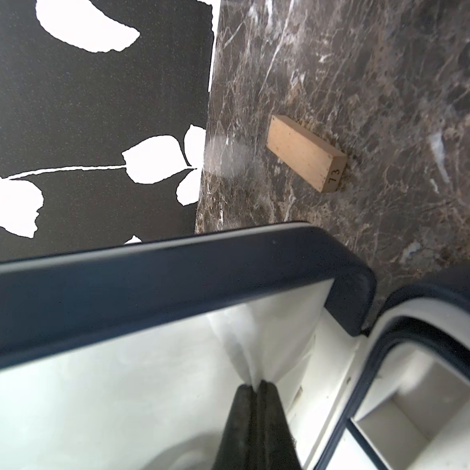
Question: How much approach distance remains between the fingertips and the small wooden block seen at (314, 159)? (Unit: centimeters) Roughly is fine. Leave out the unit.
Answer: 12

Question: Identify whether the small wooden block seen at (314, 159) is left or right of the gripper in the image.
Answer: right

